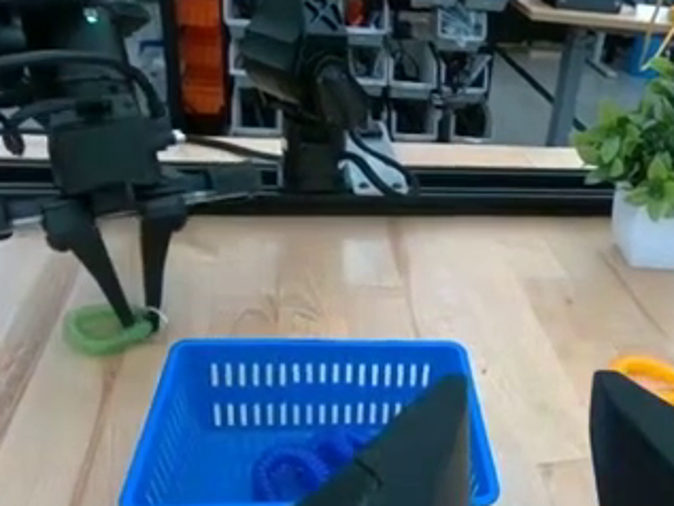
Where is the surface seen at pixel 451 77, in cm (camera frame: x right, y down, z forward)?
(37.9, -57.0, 221.3)

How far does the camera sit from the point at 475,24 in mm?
2122

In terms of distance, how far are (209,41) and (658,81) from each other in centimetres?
220.2

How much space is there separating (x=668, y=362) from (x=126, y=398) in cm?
35.0

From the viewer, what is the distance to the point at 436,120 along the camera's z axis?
223.5 cm

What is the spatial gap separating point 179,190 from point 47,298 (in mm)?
127

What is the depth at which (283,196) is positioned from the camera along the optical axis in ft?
2.000

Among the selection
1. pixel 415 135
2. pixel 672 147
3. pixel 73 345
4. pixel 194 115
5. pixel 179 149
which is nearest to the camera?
pixel 73 345

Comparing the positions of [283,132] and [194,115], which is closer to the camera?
[283,132]

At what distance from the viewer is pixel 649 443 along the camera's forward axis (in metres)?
0.072

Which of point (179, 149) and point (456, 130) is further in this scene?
point (456, 130)

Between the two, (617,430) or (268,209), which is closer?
(617,430)

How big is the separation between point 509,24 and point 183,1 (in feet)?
3.663

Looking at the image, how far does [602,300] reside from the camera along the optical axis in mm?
510

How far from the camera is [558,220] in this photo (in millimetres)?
627

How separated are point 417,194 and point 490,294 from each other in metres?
0.145

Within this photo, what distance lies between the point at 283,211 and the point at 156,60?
92.75 inches

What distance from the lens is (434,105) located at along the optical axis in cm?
221.1

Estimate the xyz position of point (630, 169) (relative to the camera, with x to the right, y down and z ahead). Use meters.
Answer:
(0.230, -0.067, 0.508)

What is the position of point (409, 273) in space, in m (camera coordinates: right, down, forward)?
(0.059, 0.016, 0.542)

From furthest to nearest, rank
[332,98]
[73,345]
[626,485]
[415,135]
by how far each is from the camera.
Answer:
[415,135], [332,98], [73,345], [626,485]

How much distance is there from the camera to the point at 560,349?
457mm

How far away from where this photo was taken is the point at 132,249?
1.533 feet
